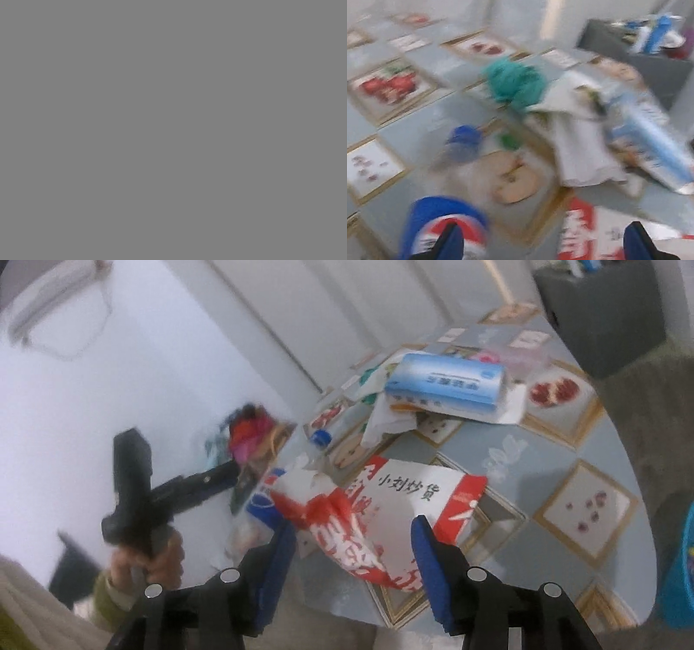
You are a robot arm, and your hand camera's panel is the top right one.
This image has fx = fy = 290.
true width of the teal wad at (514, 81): 6 centimeters
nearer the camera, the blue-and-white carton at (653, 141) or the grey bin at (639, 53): the blue-and-white carton
